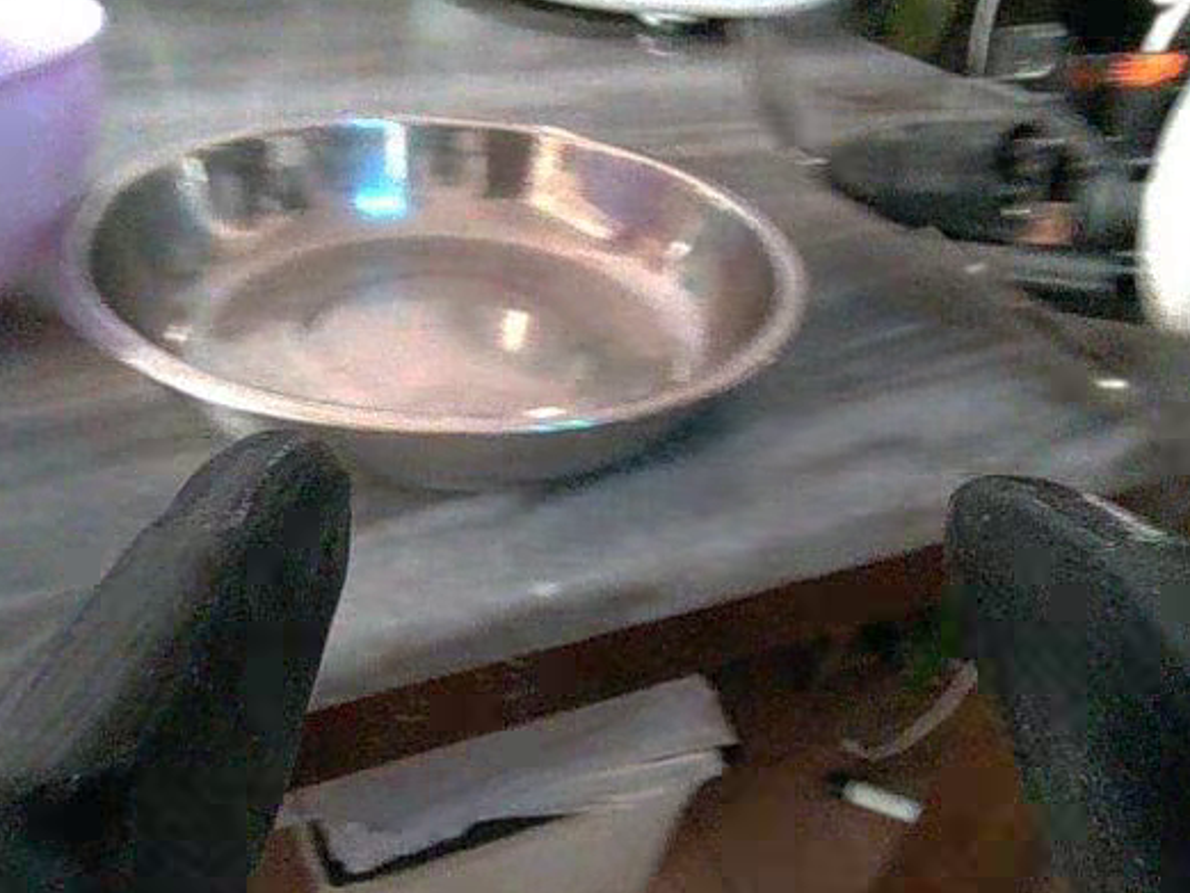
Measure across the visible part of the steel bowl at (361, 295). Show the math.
Actual size ~ 15.0 cm
Edge pixels: (57, 269), (794, 333)
Size in pixels = sqrt((794 - 57)**2 + (333 - 269)**2) = 740 px
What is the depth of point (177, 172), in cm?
22.5
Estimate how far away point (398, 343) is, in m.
0.229
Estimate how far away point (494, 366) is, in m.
0.227
